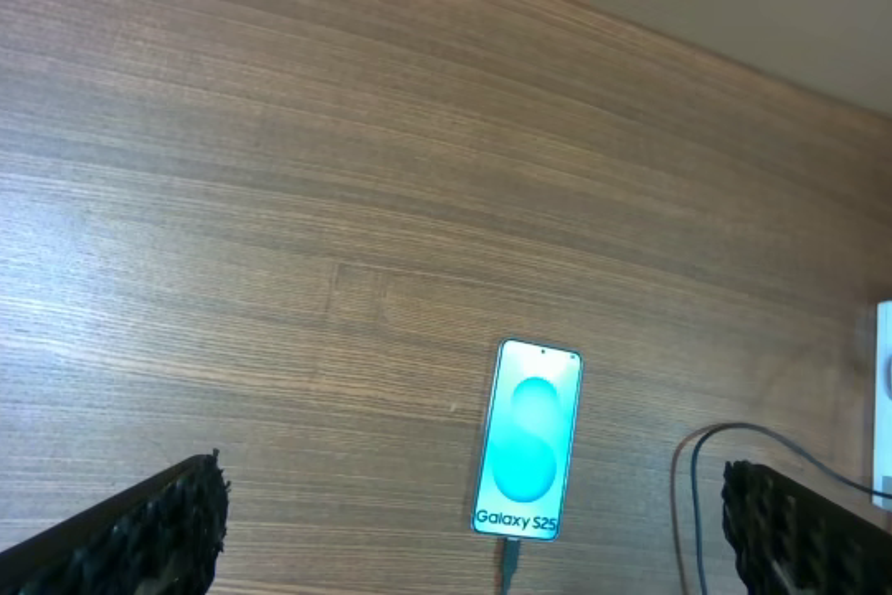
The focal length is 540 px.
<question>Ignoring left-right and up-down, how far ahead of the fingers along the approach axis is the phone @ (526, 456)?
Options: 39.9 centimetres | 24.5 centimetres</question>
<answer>24.5 centimetres</answer>
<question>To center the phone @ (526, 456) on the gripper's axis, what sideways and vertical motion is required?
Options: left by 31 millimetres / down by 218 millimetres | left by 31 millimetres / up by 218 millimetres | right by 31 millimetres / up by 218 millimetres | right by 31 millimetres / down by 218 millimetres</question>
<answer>right by 31 millimetres / down by 218 millimetres</answer>
